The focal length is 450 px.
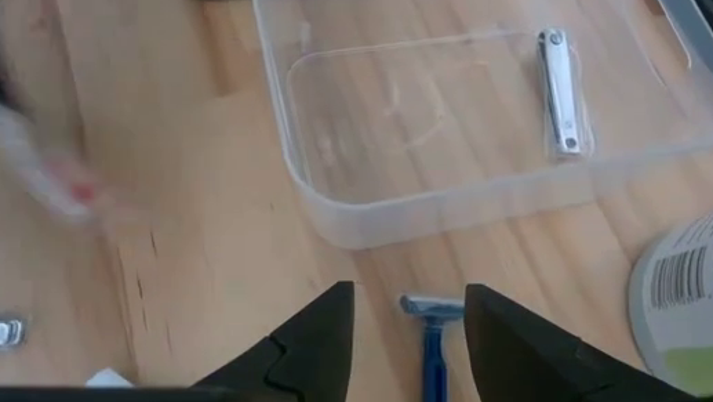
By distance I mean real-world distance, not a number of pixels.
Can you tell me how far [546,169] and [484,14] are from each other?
0.373 ft

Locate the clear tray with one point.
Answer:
(491, 125)

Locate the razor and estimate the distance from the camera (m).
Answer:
(432, 365), 0.208 m

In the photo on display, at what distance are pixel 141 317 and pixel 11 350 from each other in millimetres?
55

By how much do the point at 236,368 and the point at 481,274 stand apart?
0.610 feet

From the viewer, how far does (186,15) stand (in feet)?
0.908

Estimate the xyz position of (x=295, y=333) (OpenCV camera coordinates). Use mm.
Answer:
(-10, 23, 77)

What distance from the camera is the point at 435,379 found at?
207 millimetres

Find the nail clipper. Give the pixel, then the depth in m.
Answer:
[556, 90], 0.264 m

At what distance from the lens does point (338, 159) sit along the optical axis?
24.9cm

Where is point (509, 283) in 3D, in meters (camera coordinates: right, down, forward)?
(0.080, 0.043, 0.230)

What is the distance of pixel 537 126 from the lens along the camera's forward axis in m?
0.266

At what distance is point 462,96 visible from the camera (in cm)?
27.1

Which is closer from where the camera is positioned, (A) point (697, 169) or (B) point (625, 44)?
(A) point (697, 169)

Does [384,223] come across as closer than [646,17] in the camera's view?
Yes

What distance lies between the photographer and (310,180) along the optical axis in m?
0.243

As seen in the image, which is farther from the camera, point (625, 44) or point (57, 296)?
point (625, 44)

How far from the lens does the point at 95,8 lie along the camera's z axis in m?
0.274

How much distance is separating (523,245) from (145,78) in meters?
0.228

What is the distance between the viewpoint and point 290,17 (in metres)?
0.282
